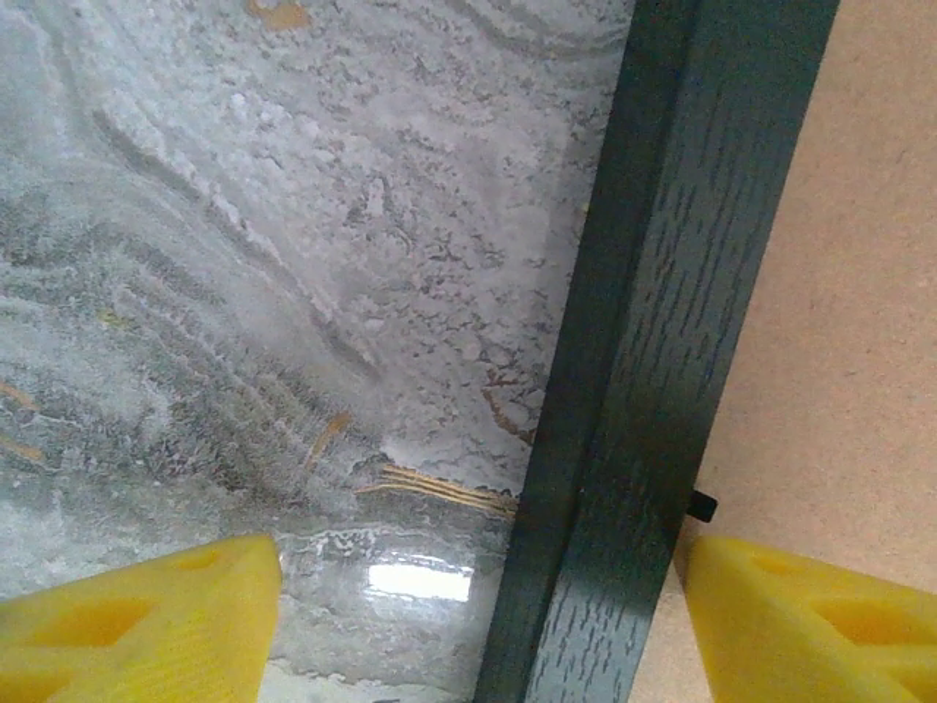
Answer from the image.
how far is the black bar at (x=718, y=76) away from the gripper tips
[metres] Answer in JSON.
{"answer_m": 0.079}
